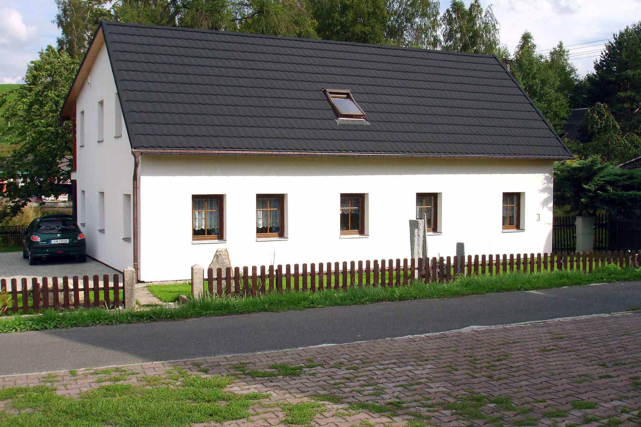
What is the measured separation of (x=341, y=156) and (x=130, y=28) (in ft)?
22.9

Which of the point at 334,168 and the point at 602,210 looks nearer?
the point at 334,168

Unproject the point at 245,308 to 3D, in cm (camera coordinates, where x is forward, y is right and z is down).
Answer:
(1057, -125, 158)

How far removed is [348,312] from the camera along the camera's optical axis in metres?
10.5

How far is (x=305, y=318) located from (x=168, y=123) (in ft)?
23.3

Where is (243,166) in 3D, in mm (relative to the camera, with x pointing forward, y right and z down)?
(15534, -1892, -1141)

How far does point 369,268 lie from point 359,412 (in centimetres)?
689

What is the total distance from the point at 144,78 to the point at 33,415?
39.5ft

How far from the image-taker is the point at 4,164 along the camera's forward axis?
28.8 meters

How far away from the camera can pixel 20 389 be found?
6152 millimetres

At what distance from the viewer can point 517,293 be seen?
1248cm

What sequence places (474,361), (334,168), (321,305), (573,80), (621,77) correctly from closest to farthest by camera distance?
(474,361) < (321,305) < (334,168) < (621,77) < (573,80)

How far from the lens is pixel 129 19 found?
103 feet

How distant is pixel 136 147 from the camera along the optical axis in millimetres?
13982

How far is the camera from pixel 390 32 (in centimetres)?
4547

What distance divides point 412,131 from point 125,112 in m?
7.80

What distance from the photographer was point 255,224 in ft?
51.6

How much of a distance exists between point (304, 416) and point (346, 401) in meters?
0.61

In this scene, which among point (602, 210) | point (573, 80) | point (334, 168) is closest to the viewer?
point (334, 168)

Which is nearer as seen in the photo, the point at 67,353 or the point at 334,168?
the point at 67,353

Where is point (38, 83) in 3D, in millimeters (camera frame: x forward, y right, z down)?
(27185, -12113, -5570)

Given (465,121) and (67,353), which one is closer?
(67,353)

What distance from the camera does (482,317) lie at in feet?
33.2
